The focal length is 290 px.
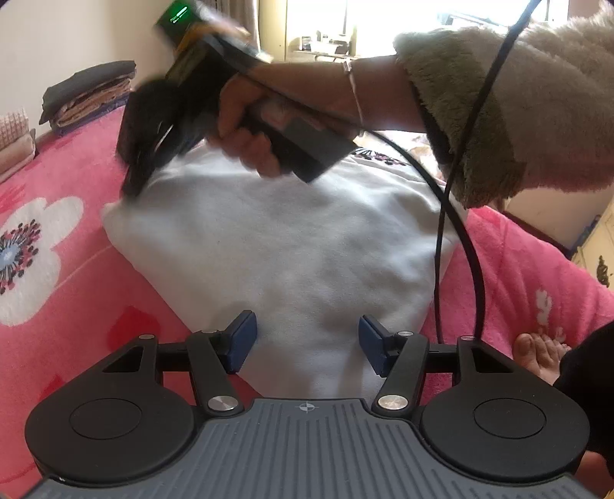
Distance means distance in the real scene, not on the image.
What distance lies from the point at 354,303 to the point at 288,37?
1.924 m

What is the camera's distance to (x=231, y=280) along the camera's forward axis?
0.594 ft

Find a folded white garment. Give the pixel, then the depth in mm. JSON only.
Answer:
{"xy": [292, 246], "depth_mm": 199}

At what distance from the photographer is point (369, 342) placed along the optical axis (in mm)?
128

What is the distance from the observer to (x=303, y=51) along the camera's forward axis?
152.5 centimetres

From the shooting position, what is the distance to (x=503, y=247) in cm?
26.1

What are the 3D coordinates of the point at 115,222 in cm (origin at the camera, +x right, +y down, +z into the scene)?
(-17.6, -3.1, 22.4)

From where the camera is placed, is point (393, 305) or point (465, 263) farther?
point (465, 263)

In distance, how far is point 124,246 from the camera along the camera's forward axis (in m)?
0.209

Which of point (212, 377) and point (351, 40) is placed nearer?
point (212, 377)

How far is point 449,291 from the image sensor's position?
227mm

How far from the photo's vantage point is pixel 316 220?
0.702 feet

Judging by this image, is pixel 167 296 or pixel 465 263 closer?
pixel 167 296

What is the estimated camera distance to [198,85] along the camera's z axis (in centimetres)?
15.7

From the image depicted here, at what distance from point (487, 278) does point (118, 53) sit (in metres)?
1.807

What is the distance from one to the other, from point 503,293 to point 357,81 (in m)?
0.228

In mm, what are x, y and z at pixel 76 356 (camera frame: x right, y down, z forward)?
(-176, 77, 159)

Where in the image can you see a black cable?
(455, 220)

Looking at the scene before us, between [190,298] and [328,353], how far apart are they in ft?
0.306

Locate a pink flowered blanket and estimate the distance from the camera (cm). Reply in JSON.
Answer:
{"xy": [69, 269], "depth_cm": 21.3}
